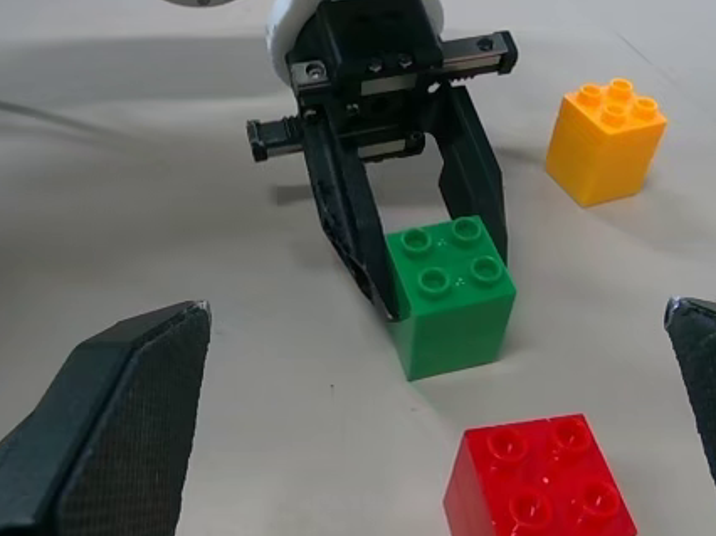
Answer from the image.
Operator: After exchanging the positions of the red cube @ (540,509) and the yellow-orange cube @ (609,140), would the camera see the yellow-orange cube @ (609,140) as the nearer of the two?
Robot: Yes.
Operator: With only the camera's flash as light, would the yellow-orange cube @ (609,140) receive more flash light than the red cube @ (540,509)?
Robot: No.
Operator: Once the picture is rotated 180 degrees, which would have the larger top-origin y pixel value, the red cube @ (540,509) or the yellow-orange cube @ (609,140)?
Robot: The yellow-orange cube.
Operator: If the picture loses rows of pixels from its top, does the red cube @ (540,509) outlast the yellow-orange cube @ (609,140)?
Robot: Yes.
Operator: In a list sorted by decreasing x-coordinate, would an object exactly at the image centre come after or before the yellow-orange cube @ (609,140)?
Robot: After.
Operator: If the yellow-orange cube @ (609,140) slid sideways at a constant speed, which way, right or left, would get it out of the photo later?
Robot: Left.
